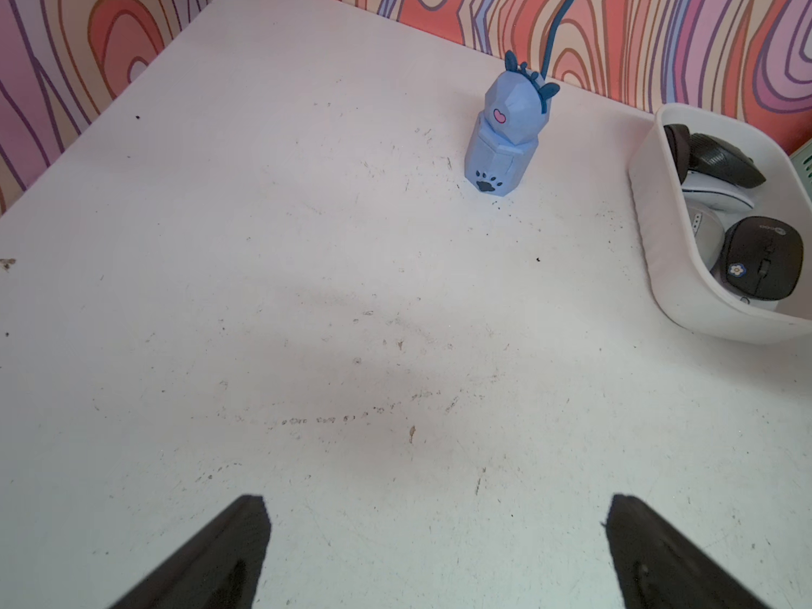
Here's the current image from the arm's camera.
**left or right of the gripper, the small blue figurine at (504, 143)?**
right

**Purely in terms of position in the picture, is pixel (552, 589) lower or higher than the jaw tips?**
lower

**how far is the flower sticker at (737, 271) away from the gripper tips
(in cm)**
38.2

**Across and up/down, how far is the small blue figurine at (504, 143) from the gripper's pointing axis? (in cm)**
right: 6.3 and up: 6.7

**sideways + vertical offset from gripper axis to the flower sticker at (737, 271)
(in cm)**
right: 28.2 and down: 3.3

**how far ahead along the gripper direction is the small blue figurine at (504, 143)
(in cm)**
29.4

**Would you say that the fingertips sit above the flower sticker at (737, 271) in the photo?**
no

